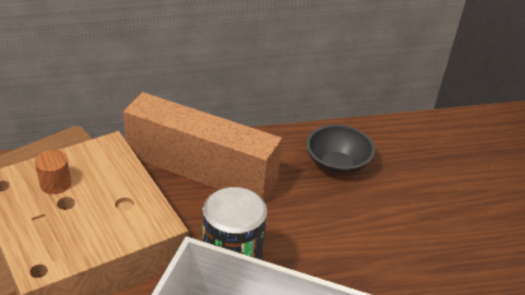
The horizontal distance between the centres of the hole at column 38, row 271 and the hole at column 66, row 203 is 111 mm.
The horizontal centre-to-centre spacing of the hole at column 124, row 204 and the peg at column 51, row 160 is 99 mm.
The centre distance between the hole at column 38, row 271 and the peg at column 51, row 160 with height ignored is 146 mm.
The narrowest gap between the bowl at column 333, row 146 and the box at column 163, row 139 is 50 mm.
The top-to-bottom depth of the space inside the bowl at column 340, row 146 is 30 mm.
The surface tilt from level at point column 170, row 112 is 0°.
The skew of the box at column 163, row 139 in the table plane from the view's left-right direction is 24°.
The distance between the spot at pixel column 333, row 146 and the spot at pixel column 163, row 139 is 256 mm.
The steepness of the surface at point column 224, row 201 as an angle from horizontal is 0°.
